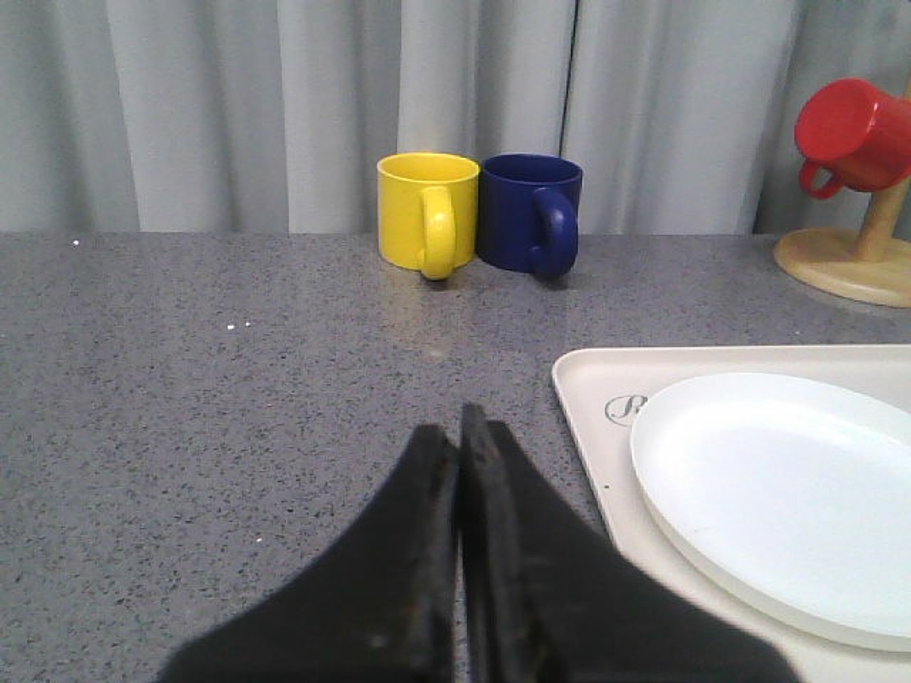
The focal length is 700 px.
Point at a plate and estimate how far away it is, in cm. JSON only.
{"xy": [773, 477], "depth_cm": 37.4}
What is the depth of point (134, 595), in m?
0.30
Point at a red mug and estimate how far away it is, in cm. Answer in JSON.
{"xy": [851, 131], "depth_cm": 51.3}
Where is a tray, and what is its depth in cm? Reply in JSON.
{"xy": [602, 384], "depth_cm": 45.0}
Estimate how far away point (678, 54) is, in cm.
62.7
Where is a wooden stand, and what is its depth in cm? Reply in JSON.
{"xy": [864, 266], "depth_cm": 60.8}
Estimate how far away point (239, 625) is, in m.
0.06
